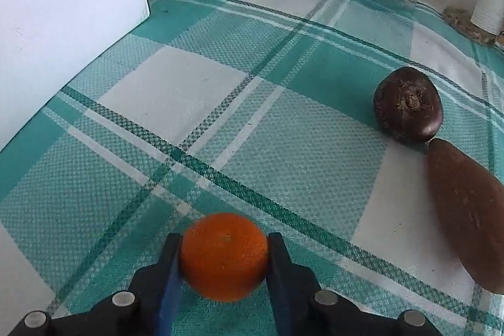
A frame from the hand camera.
Query: Jaw opening for the small orange at (224, 255), in inches? Reply in plain English.
Result: I'd put it at 1.2 inches.
Query: Which is closer to the camera if you compare the small orange at (224, 255) and the dark brown fruit at (408, 106)? Reply in plain English.
Result: The small orange is closer to the camera.
